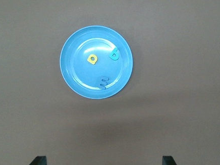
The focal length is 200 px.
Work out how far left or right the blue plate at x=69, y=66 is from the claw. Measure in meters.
My estimate is 0.122 meters to the left.
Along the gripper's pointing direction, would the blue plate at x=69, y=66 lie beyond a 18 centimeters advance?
Yes.
